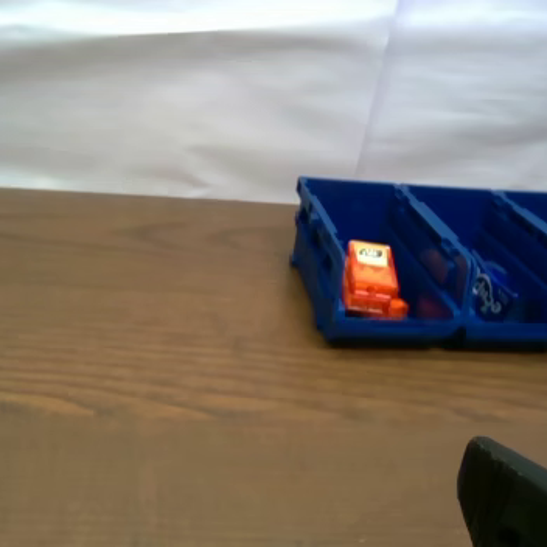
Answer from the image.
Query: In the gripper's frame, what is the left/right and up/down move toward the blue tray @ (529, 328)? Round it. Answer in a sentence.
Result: Move 23 centimeters right and 13 centimeters down.
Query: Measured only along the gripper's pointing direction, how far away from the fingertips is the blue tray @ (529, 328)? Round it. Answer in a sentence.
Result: I'd say 27 centimeters.
